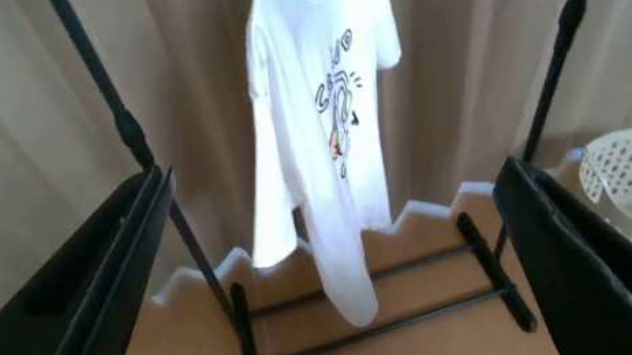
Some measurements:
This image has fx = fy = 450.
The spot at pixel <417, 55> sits 109.0cm from the camera.
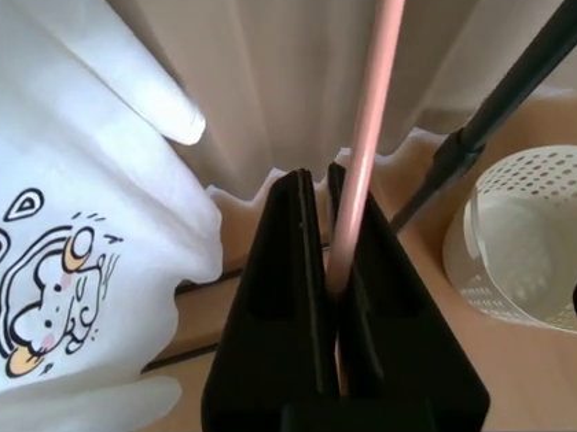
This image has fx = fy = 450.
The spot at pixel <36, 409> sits 45.8cm from the camera.
